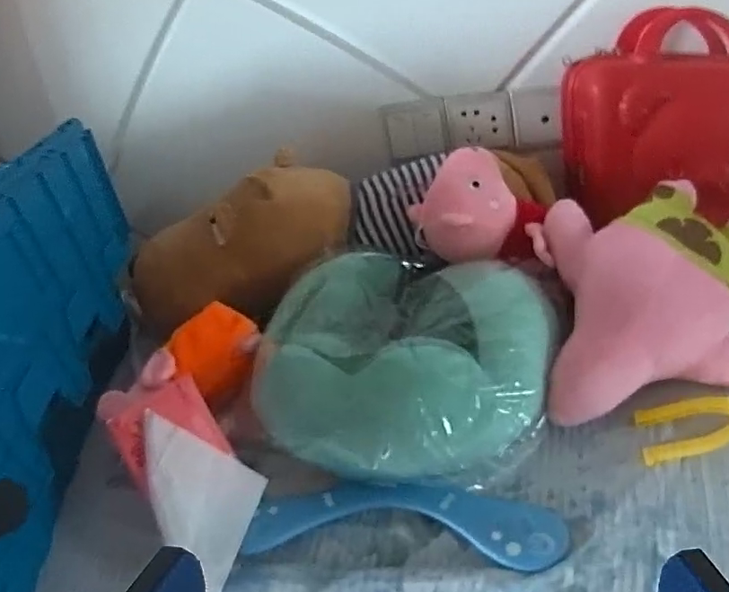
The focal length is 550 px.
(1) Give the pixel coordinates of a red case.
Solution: (682, 136)
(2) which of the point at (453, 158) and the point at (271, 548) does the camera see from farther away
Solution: point at (453, 158)
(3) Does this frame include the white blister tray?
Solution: No.
